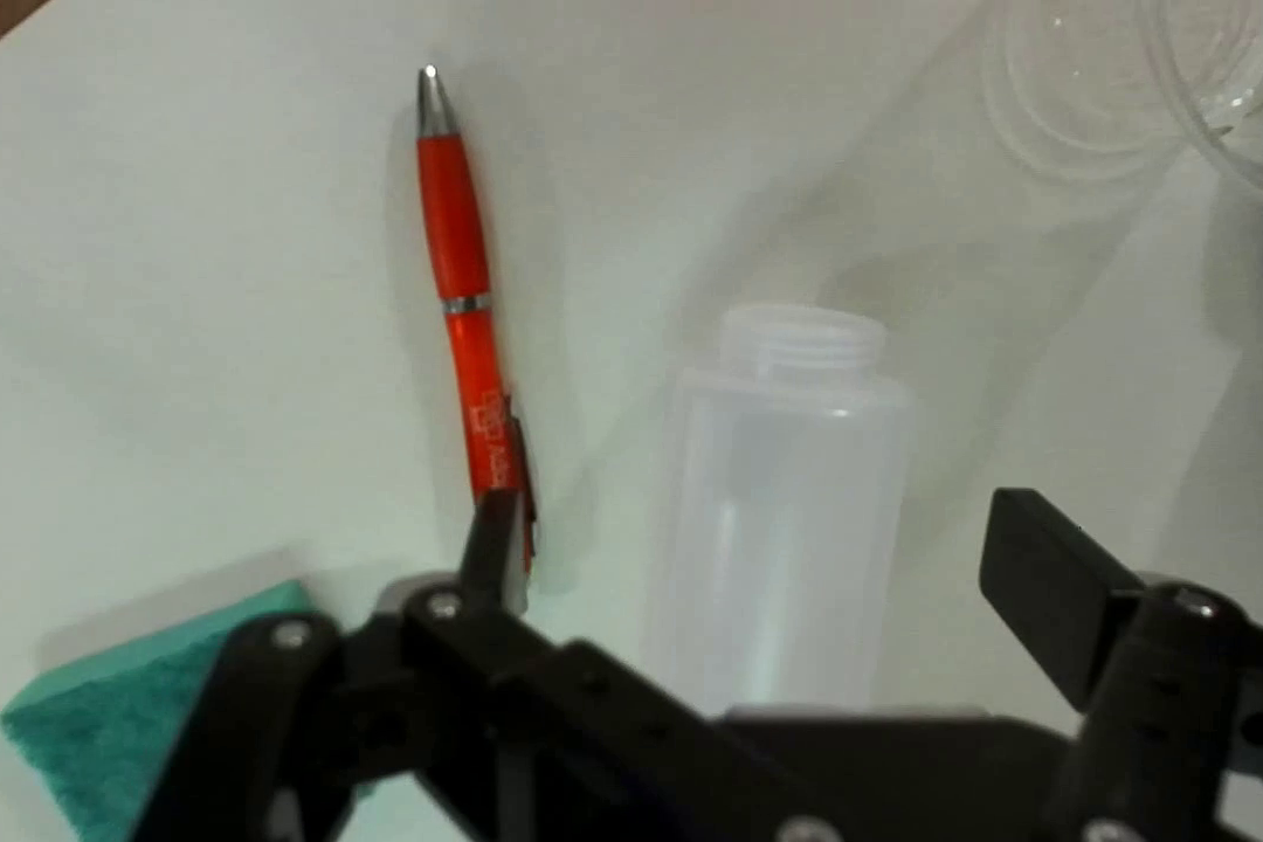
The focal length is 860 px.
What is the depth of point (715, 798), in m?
0.074
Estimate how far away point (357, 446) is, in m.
0.227
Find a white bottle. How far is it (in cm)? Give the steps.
Position in the image: (786, 516)
Opposite edges: (667, 500), (897, 525)
Size in pixels = sqrt((897 - 667)^2 + (525 - 500)^2) = 231 px
Physical size ≈ 6.1 cm
Distance = focal length * physical size / size in pixels = 860 * 6.1 / 231 = 22.7 cm
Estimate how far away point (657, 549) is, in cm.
23.9
